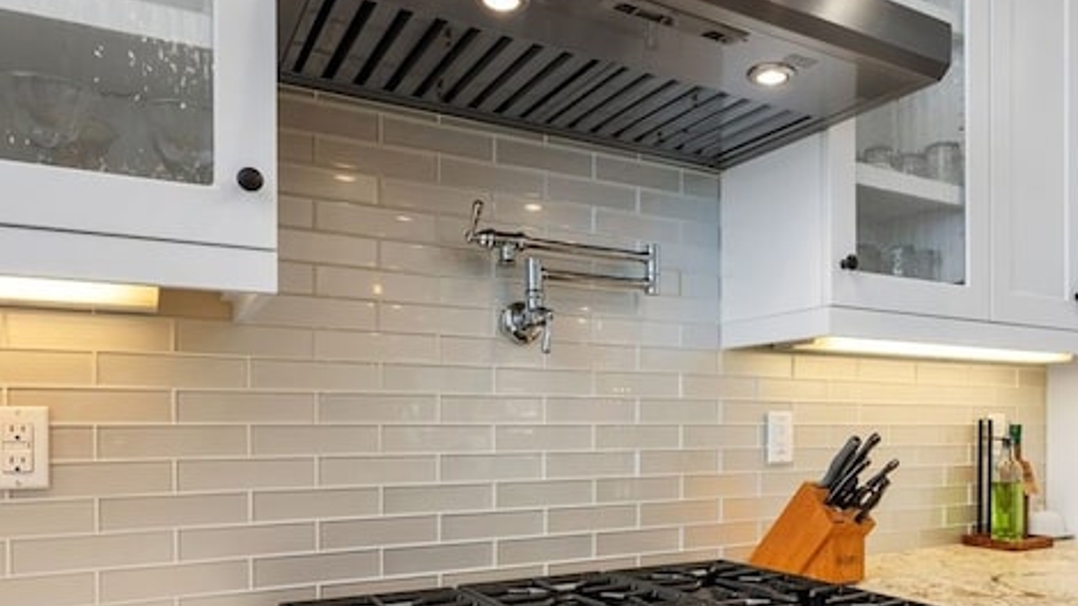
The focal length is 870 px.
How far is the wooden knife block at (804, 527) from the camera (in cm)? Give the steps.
Edges: (753, 549), (864, 574)
Real span: about 21.7 cm
Span in the image = sqrt((864 - 753)^2 + (574 - 549)^2) = 114 px
Distance = focal length * real span / span in the image = 870 * 21.7 / 114 = 165.6 cm
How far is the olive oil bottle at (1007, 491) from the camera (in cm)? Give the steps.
Edges: (1012, 426), (1011, 541)
Real span: about 28.8 cm
Span in the image = sqrt((1012 - 1011)^2 + (541 - 426)^2) = 115 px
Distance = focal length * real span / span in the image = 870 * 28.8 / 115 = 217.9 cm
